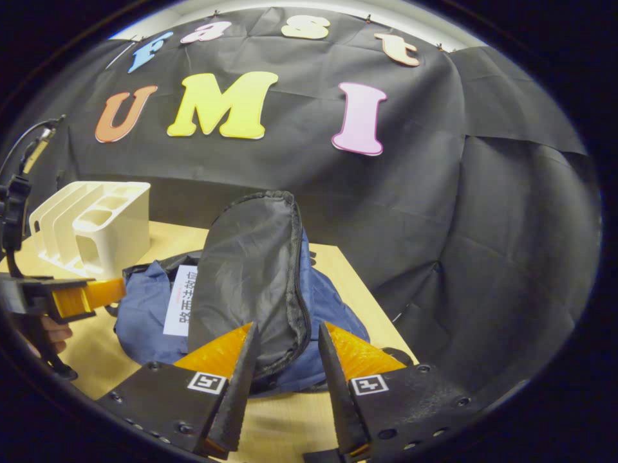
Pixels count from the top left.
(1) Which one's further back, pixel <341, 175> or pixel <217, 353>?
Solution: Of pixel <341, 175> and pixel <217, 353>, the camera is farther from pixel <341, 175>.
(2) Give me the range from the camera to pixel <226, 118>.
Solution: From the viewpoint of this photo, pixel <226, 118> is 0.572 meters away.
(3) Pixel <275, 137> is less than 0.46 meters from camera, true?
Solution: Nope.
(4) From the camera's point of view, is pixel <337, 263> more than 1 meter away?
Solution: Nope.
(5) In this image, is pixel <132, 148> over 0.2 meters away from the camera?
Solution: Yep.
